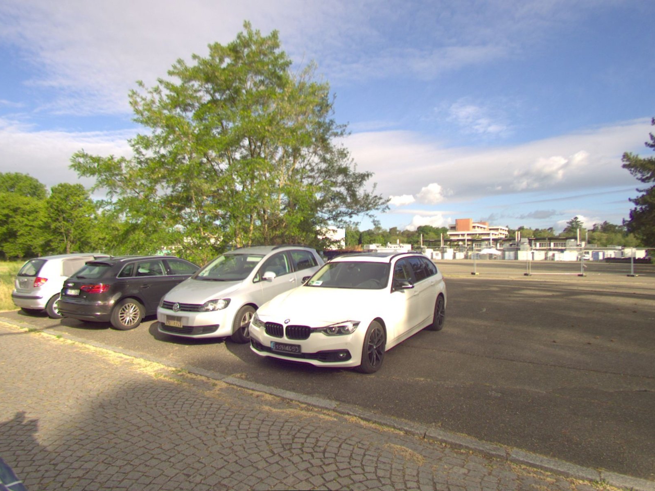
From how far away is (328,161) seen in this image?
62.0ft

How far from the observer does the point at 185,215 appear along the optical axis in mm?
14516

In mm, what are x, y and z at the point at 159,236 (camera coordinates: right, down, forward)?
(-5426, -297, 12891)

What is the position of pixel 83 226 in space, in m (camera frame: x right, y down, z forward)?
(-37.99, -2.97, 61.57)

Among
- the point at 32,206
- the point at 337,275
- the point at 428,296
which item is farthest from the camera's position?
the point at 32,206

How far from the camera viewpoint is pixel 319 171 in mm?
21948

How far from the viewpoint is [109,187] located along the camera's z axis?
14.5 meters

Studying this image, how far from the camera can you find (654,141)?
42.4 meters

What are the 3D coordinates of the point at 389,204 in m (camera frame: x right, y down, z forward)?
(2.72, -1.78, 18.33)

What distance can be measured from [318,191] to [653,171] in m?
37.8

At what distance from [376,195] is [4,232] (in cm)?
6867

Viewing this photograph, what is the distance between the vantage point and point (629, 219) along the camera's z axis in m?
42.5

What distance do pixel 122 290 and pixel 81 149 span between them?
8.31m

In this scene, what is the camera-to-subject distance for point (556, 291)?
12504mm

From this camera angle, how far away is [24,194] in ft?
251

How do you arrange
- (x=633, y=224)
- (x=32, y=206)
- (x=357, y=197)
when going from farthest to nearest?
(x=32, y=206) > (x=633, y=224) > (x=357, y=197)

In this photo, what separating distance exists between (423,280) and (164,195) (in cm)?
1101

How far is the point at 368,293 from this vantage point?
5.42m

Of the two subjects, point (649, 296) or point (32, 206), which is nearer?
point (649, 296)

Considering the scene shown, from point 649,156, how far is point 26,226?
262 ft

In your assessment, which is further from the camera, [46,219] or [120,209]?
[46,219]

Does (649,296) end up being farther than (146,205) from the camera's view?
No

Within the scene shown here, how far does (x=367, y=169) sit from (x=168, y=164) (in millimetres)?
9153
